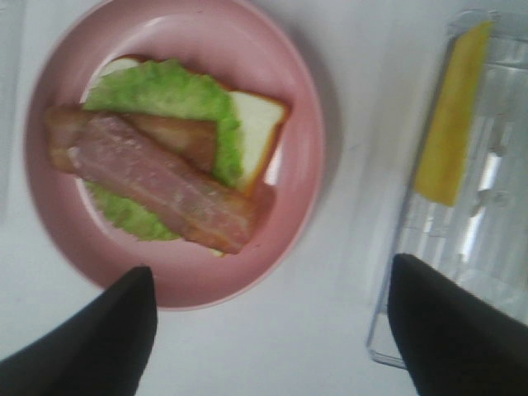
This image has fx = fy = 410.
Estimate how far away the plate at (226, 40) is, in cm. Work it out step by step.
True size ≈ 19.6 cm
Opposite edges: (25, 154), (322, 154)
Size in the image = 322 − 25 = 297 px
Depth = focal length × true size ÷ size in the image = 410 × 19.6 ÷ 297 = 27.1 cm
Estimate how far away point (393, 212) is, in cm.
27.1
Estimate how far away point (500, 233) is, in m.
0.261
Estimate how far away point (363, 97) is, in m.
0.264
